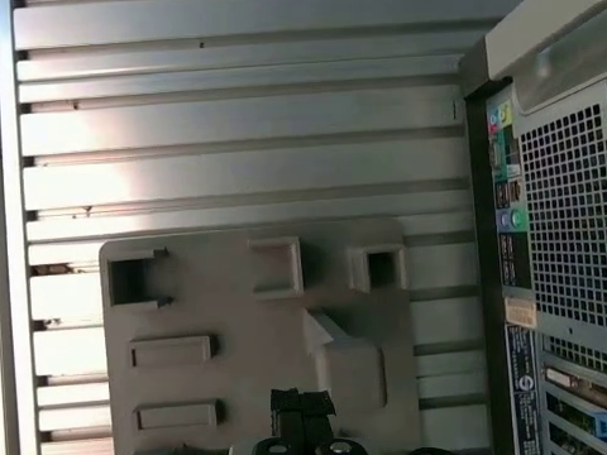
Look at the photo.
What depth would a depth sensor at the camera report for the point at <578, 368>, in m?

approximately 0.309 meters

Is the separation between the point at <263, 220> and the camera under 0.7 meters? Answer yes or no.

yes

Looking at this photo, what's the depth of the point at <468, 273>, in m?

approximately 0.376 meters

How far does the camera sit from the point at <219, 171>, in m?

approximately 0.362 meters

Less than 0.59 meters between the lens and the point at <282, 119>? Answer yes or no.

yes

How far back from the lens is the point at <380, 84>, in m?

approximately 0.374 meters

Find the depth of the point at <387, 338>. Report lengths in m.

approximately 0.364 meters

